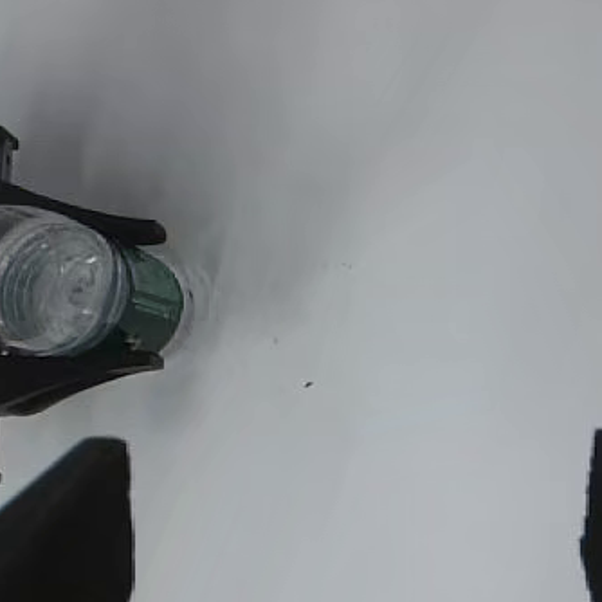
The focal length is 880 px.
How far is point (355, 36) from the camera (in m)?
0.435
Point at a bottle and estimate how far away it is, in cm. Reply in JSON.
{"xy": [18, 276], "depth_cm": 32.5}
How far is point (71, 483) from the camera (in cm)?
10.1
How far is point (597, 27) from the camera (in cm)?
40.6
